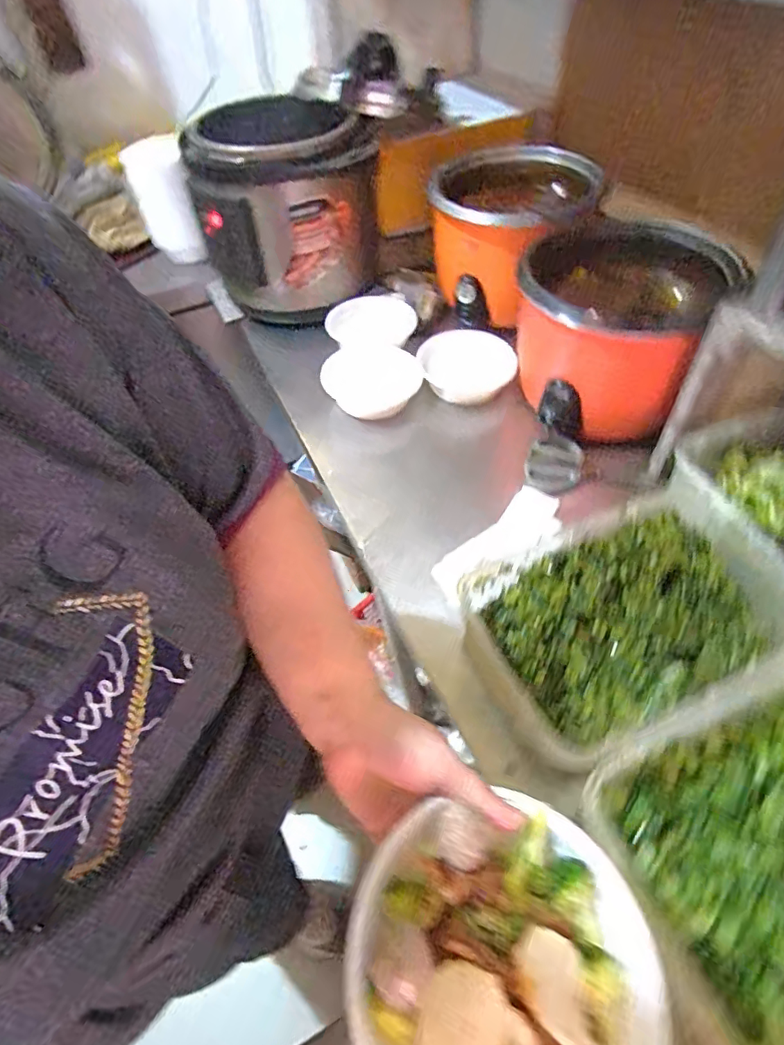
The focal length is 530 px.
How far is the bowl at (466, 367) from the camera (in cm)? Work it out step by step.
Edge pixels: (416, 357), (517, 358)
Physical size ~ 17.2 cm
Apparent size = sqrt((517 - 416)**2 + (358 - 357)**2) = 101 px
Depth = focal length * physical size / apparent size = 530 * 17.2 / 101 = 90.3 cm
